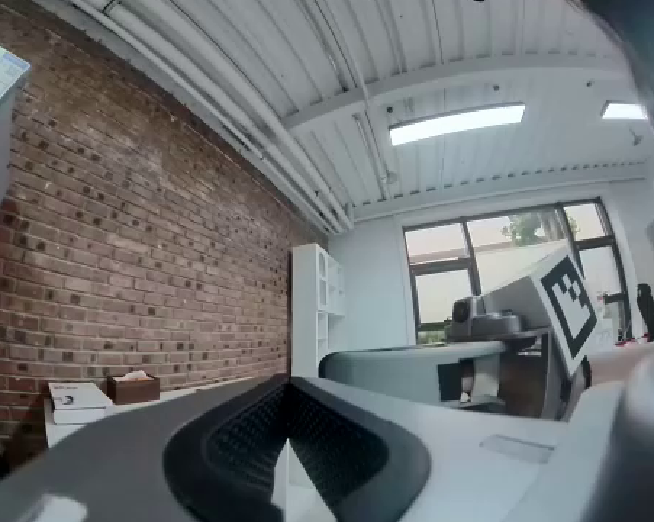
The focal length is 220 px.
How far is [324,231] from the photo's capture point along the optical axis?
3877 millimetres

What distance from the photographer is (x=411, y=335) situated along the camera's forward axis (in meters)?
3.342

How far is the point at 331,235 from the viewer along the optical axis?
13.303 feet

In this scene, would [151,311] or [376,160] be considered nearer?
[151,311]

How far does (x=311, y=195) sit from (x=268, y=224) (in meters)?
0.760

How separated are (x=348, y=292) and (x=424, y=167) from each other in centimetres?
228.6

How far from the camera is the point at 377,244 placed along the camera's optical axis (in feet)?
12.626

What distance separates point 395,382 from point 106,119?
5.081 feet

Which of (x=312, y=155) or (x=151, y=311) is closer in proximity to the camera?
(x=151, y=311)

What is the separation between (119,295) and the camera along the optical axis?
2.459 ft

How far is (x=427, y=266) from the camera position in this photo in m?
3.878

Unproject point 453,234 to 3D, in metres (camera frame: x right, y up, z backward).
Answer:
(2.334, 0.499, -3.878)

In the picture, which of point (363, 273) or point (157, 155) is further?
point (363, 273)

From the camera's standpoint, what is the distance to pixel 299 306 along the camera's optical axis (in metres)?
2.306

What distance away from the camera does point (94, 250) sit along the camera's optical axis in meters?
0.657

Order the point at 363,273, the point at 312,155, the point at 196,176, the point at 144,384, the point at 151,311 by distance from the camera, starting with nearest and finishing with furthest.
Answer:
the point at 144,384, the point at 151,311, the point at 196,176, the point at 312,155, the point at 363,273

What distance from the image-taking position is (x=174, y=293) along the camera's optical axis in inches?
41.73

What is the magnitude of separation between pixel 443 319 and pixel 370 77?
365.2cm

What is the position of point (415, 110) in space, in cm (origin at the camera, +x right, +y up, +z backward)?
(98.3, 158.5, -206.7)

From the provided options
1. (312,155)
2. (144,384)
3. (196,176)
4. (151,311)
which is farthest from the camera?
(312,155)

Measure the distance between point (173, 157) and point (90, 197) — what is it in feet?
2.063

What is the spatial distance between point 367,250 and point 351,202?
0.876 m

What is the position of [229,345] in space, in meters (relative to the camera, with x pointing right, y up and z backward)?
(-0.693, -0.622, -1.419)
